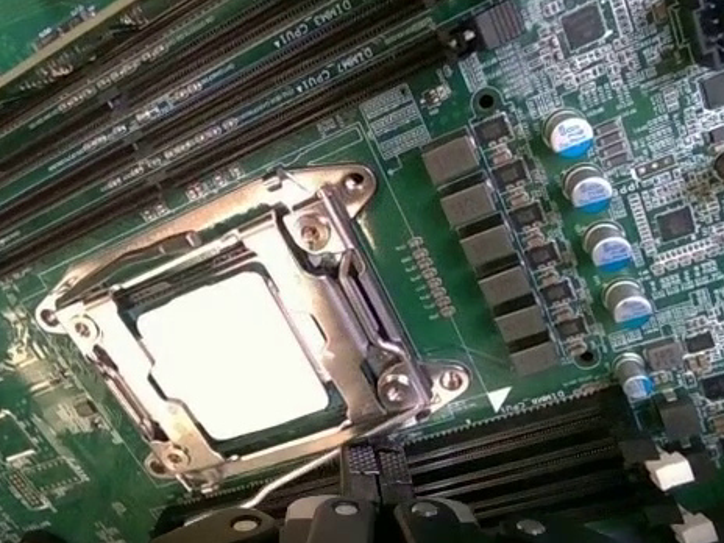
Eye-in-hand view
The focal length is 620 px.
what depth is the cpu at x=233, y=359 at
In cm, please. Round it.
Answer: Somewhere near 15 centimetres.
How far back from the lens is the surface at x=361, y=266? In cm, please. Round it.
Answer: 14 centimetres or so.
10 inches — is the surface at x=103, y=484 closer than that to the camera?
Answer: yes
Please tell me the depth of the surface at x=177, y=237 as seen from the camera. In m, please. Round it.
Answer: 0.15 metres or so.
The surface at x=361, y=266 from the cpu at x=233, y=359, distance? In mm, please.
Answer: 41 millimetres
